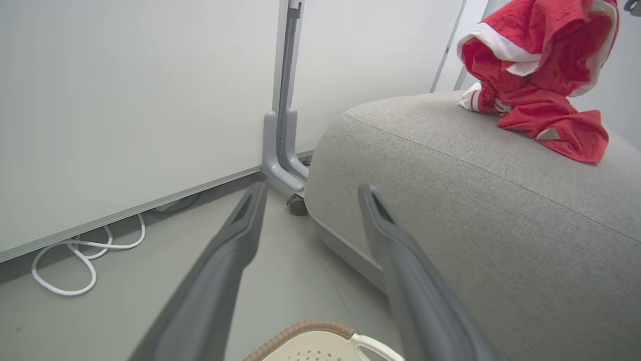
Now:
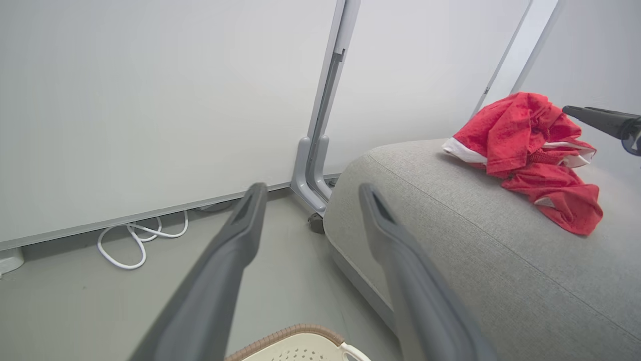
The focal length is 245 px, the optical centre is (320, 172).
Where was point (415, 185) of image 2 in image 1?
[406, 137]
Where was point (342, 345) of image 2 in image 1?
[353, 337]
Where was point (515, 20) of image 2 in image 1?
out of view
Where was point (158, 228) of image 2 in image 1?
[108, 241]
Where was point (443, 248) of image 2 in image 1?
[451, 203]
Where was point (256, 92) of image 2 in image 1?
[201, 58]
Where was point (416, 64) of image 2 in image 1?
[379, 21]
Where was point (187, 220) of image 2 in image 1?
[144, 226]
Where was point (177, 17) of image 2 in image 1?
out of view
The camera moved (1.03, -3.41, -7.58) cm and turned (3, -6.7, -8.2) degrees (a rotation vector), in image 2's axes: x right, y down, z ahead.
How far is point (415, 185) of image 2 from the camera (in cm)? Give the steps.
In image 1: (406, 137)
Lens distortion: small
Without the rotation = (406, 137) rotated by (-3, 6.7, 8.2) degrees = (443, 164)
Parallax in x = 443 - 415 = 28 px
Pixels from centre = 443 - 320 = 123 px
Depth = (focal length * move right - pixels from centre * move ahead) / parallax = (245 * 1.03 - 123 * (-7.58)) / 28 = (252.35 - (-932.34)) / 28 = 1184.69 / 28 = 42.3 cm
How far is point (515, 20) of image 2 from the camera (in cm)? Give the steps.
In image 1: out of view, so can't triangulate
Depth by eye ≈ 107.0 cm
